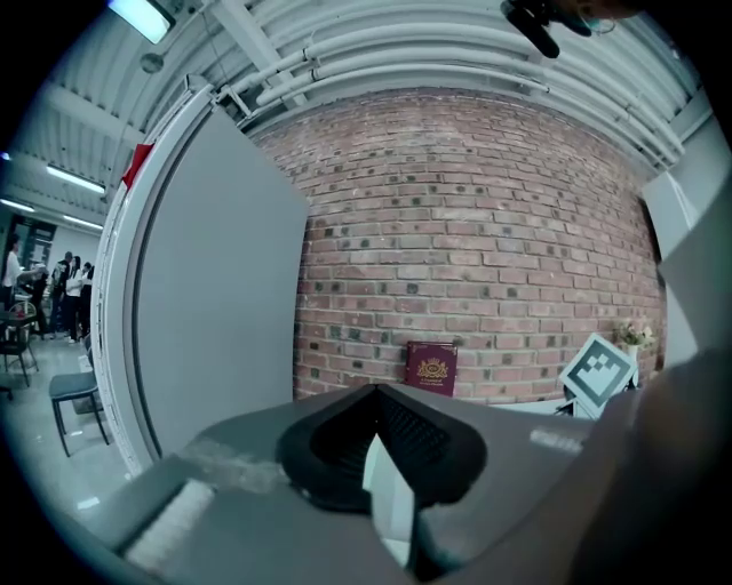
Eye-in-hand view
The distance from the camera to the spot at (276, 269) is 20.0 inches.
The spot at (366, 298) is at a depth of 24.7 inches.
The front-to-back separation from the spot at (303, 406) back to the spot at (311, 206) is 26.1 inches.
The distance from the camera to the spot at (368, 281) is 24.8 inches.
The image puts the spot at (212, 322) at a depth of 11.9 inches.
The spot at (225, 269) sits 13.2 inches from the camera.
